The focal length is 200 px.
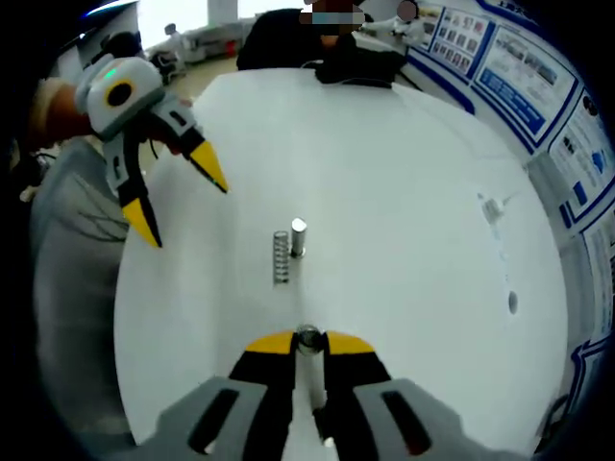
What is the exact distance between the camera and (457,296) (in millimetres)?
199

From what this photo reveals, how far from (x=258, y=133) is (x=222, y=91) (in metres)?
0.241

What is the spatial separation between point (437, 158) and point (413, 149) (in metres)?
0.056

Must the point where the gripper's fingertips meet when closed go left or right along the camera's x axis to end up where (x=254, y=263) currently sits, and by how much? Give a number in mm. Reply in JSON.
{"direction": "left", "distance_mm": 61}

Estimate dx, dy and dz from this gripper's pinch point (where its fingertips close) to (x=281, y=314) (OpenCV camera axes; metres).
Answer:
(-0.032, 0.011, 0.053)

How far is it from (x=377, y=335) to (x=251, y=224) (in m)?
0.177

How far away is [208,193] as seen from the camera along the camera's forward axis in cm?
22.9

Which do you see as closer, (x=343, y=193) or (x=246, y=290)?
(x=246, y=290)

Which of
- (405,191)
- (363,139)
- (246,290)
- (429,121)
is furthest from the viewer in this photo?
(429,121)

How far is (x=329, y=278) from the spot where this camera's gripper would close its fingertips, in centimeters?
7.7

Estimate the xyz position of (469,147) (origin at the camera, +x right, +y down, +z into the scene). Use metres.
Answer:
(0.417, -0.237, 0.371)

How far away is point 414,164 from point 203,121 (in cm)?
39.2

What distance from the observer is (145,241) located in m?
0.192

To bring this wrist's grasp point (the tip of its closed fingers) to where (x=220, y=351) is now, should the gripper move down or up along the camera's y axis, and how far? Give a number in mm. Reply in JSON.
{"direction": "down", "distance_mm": 46}

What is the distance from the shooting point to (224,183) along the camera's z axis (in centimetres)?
15.0

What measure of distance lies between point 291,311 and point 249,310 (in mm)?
40

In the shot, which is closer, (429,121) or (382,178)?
(382,178)

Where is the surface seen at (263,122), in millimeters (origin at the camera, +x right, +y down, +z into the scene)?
(-81, -197, 301)

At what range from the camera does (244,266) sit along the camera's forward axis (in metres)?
0.195

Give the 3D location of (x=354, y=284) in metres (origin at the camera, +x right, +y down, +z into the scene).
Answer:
(0.044, 0.048, 0.197)

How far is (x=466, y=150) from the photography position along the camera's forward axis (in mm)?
358

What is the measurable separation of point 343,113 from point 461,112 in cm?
59.1

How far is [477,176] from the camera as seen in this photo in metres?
0.316

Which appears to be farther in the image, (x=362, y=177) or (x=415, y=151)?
(x=415, y=151)

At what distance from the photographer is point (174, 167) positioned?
24.6cm

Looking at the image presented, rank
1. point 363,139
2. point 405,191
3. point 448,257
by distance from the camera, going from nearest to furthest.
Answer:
point 448,257, point 405,191, point 363,139

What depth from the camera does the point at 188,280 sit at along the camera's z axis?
18.1cm
